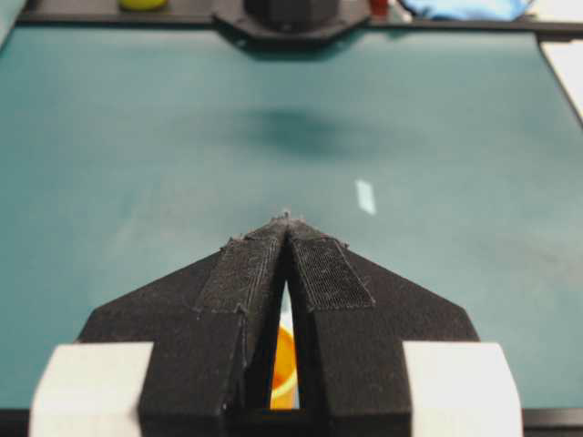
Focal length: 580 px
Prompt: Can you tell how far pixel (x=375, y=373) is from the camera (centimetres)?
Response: 6.2 centimetres

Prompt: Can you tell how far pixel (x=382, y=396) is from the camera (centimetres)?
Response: 5.9 centimetres

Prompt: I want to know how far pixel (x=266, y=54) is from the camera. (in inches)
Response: 29.6 inches

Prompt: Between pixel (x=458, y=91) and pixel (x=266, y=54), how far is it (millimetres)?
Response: 247 millimetres

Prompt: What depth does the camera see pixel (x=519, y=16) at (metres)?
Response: 0.853 metres

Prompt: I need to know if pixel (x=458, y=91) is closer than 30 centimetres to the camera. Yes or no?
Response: no

